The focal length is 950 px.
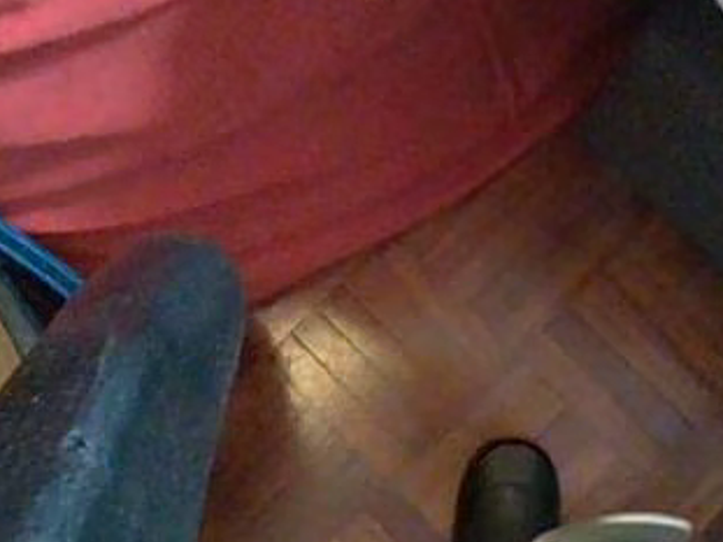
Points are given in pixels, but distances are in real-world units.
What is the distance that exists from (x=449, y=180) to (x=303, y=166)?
0.144 metres

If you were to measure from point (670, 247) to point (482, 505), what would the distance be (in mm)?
222

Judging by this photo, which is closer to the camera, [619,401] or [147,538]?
[147,538]

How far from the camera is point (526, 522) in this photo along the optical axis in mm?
595

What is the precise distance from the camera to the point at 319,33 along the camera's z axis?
426 mm

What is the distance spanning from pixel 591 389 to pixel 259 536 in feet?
0.810

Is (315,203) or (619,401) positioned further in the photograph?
(619,401)

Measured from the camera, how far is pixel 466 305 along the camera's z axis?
65.0 cm

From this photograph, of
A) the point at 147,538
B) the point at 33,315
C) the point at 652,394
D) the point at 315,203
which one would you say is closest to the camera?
the point at 147,538

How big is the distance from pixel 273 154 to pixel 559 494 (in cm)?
32.2

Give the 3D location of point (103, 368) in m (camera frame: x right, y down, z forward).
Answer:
(-0.019, 0.007, 0.072)

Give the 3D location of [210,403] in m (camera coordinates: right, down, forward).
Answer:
(-0.014, 0.012, 0.090)

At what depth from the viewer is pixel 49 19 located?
0.289 meters

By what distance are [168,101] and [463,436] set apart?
35.1 cm

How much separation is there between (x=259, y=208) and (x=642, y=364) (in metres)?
0.301

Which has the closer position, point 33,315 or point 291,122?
point 33,315

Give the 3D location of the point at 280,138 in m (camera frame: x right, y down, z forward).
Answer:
(-0.039, -0.065, 0.460)

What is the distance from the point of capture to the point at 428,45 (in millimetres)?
501

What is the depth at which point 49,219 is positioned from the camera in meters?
0.403

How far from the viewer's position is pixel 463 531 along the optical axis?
2.015ft

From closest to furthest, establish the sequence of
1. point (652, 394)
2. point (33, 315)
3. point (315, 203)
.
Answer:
point (33, 315) < point (315, 203) < point (652, 394)

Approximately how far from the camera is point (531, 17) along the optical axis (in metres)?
0.561

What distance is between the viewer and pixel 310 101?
0.455 metres
